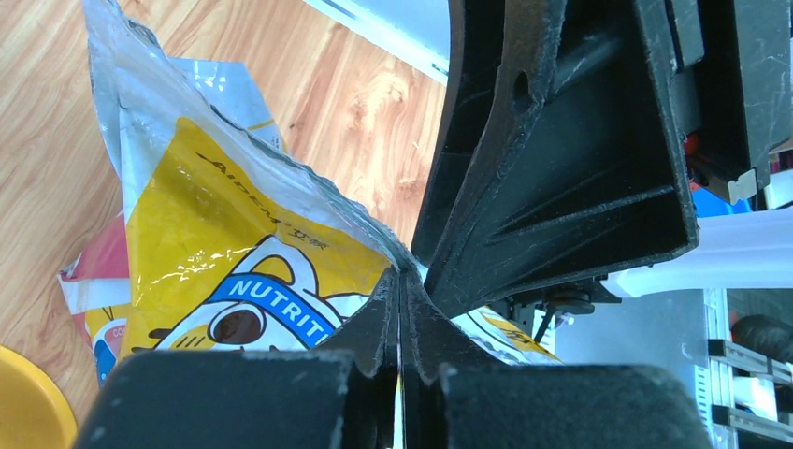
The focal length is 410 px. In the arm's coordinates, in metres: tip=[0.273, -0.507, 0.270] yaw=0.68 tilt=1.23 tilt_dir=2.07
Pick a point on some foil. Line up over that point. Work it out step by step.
Foil: pixel (206, 215)
Going straight down, the gripper lands at: (399, 275)
Error right in the image ≈ -0.067 m
Error up in the image ≈ 0.023 m
Image right, in the arm's axes = (cos(yaw), sin(yaw)) = (cos(0.68), sin(0.68)) = (0.778, 0.629)
Image up, in the arm's axes = (-sin(yaw), cos(yaw)) = (-0.629, 0.778)
Move = error right · image right + error up · image up = -0.067 · (0.778, 0.629) + 0.023 · (-0.629, 0.778) = (-0.067, -0.024) m
Target = tip + move = (0.273, -0.507) + (-0.067, -0.024) = (0.206, -0.531) m
Length of the move = √((-0.067)² + (-0.024)²) = 0.071 m
Lined up already (within 0.02 m)? 0.071 ≥ 0.02, so no
